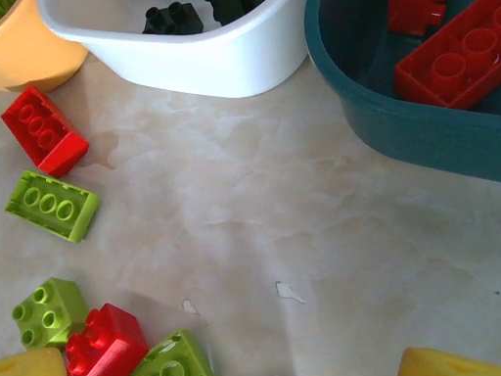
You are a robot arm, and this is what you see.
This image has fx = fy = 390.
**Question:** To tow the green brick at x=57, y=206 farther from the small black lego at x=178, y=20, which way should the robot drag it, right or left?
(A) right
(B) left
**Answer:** B

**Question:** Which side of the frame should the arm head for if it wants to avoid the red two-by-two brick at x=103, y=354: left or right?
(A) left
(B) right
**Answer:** B

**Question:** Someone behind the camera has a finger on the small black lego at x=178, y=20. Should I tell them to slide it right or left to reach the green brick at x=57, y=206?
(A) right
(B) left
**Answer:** B

